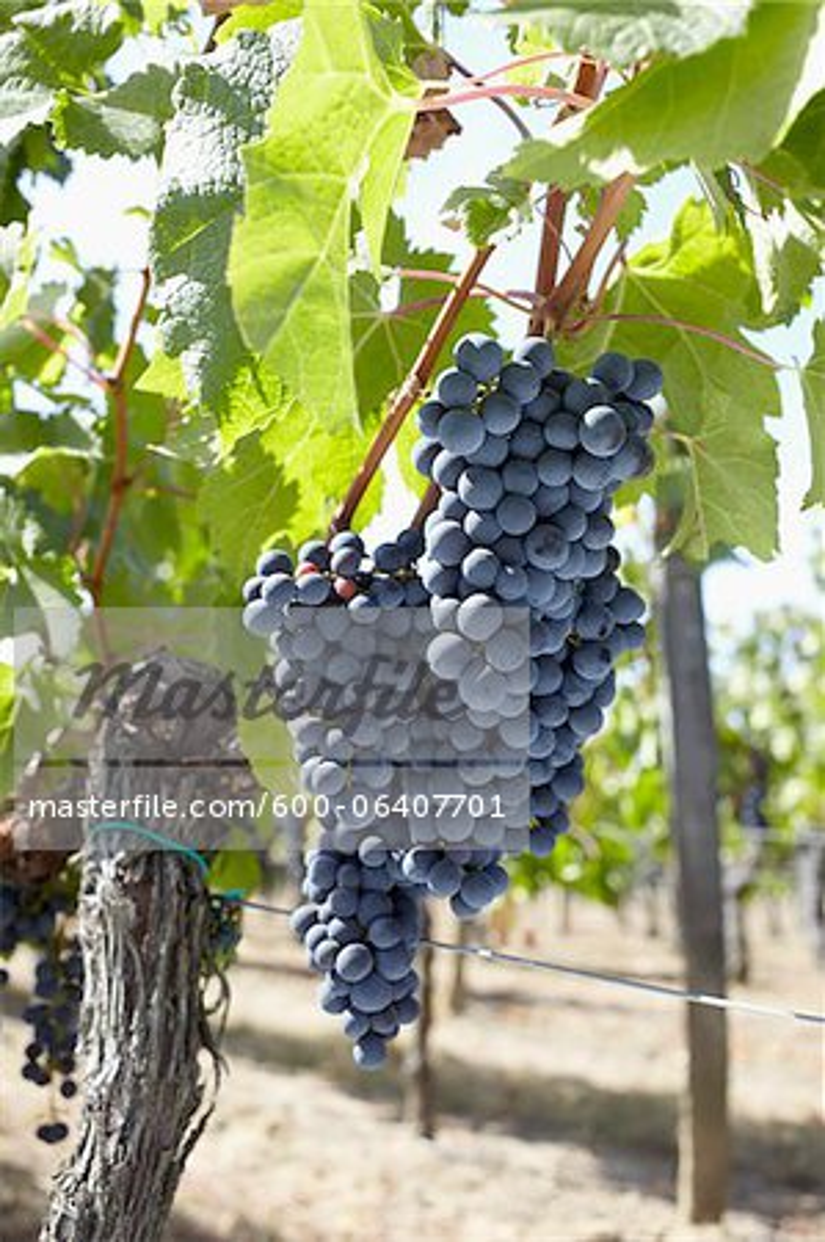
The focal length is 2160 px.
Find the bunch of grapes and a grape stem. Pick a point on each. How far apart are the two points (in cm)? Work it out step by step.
Bunch of grapes: pixel (536, 542), depth ≈ 60.9 cm
Grape stem: pixel (120, 442), depth ≈ 92.3 cm
Offset across the image ≈ 16.9 cm
Depth offset = 92.3 - 60.9 = 31.4 cm
Total distance = √(offset across the image² + depth offset²) = √(16.9² + 31.4²) = 35.7 cm
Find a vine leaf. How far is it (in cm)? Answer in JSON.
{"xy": [208, 208], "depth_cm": 62.1}
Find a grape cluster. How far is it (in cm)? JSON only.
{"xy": [475, 638], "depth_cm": 60.8}
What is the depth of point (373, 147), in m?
0.589
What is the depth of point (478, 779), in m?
0.635
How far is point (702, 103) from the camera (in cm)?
53.7
